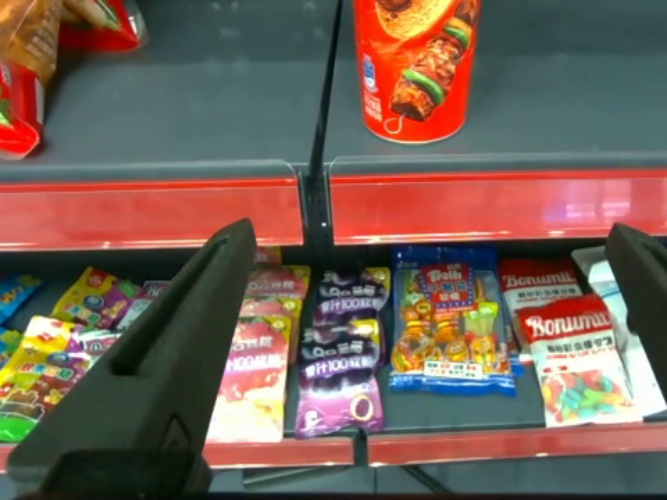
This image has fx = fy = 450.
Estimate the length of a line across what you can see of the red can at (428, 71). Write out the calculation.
True span ≈ 5.4 cm
Opposite edges: (360, 71), (471, 71)
Span in pixels = 471 − 360 = 111 px
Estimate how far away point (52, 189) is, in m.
0.226
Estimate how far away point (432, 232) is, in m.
0.241
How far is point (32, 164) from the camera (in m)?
0.227
